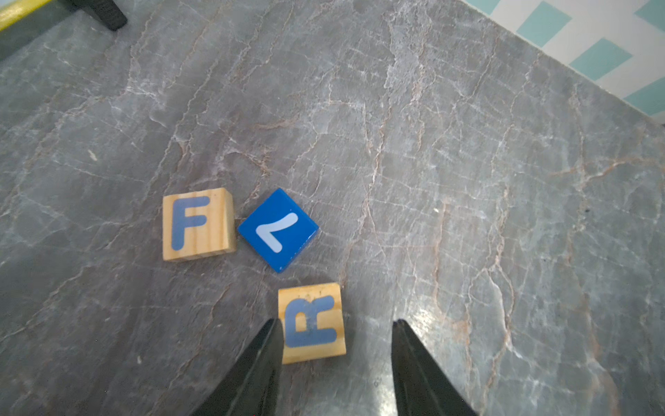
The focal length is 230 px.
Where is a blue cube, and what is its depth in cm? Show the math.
Position in the image: (278, 228)
Edges: (257, 208), (299, 251)
Size in pixels = sqrt((299 - 257)**2 + (251 - 208)**2) = 60 px
Physical size ~ 3.0 cm
Distance = focal length * physical size / size in pixels = 230 * 3.0 / 60 = 11.5 cm
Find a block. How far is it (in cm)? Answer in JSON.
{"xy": [310, 305], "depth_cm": 10.9}
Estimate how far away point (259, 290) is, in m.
0.12
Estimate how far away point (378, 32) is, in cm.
18.0
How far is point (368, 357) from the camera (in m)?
0.12
